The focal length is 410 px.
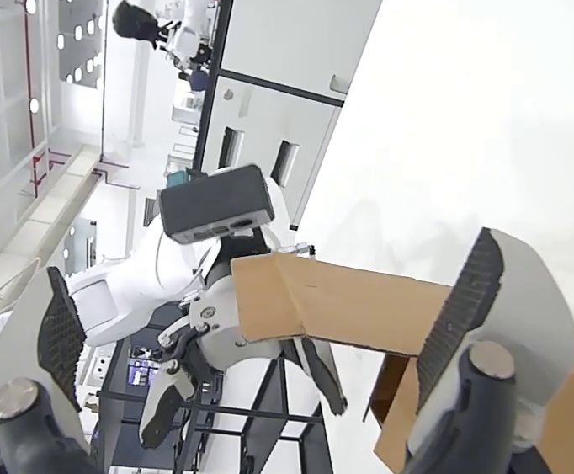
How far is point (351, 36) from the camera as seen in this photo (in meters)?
0.79

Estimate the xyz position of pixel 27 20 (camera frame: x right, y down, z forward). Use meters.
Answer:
(-3.771, -3.139, 5.646)

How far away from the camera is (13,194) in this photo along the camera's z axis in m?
5.74

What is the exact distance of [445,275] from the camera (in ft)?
1.06

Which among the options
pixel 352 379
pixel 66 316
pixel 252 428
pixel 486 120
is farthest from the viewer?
pixel 252 428

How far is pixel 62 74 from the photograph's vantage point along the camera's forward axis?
6.02 m

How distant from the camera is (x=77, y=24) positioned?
582.0 centimetres

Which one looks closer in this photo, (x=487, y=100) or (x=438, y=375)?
(x=438, y=375)

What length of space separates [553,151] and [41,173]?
281.76 inches

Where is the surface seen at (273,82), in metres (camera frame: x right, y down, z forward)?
(-0.031, -0.328, 0.848)

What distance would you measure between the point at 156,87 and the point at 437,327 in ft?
21.82

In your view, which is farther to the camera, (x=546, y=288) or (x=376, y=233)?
(x=376, y=233)

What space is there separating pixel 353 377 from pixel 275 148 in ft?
2.08

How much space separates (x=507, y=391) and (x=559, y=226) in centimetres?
19.8

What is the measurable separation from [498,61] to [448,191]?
105 millimetres

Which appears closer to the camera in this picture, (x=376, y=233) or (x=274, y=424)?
(x=376, y=233)

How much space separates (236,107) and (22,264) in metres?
5.99

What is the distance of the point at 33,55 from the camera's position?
5.80m

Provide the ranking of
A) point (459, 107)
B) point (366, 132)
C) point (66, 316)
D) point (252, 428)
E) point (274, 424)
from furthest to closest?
point (252, 428) → point (274, 424) → point (366, 132) → point (459, 107) → point (66, 316)

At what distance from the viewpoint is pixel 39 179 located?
609.5 centimetres

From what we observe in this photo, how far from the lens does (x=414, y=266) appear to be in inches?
14.50

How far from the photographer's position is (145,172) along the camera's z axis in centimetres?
651.4

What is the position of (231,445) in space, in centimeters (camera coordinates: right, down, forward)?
(-42.5, 155.7, 298.8)
